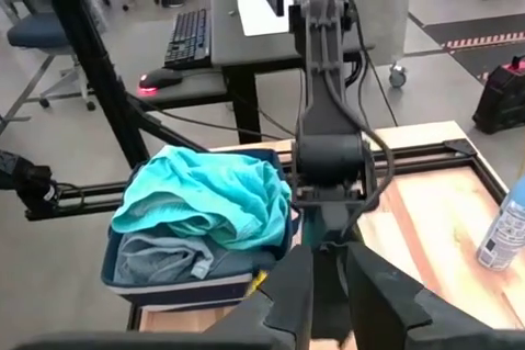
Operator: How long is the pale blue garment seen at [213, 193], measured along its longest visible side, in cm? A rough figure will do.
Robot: 25 centimeters
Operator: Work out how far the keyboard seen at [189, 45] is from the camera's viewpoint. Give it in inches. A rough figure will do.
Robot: 44 inches
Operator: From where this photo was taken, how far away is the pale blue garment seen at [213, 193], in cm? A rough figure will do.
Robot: 54 centimeters
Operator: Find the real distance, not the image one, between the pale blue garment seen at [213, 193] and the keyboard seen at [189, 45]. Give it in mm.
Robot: 774 millimeters
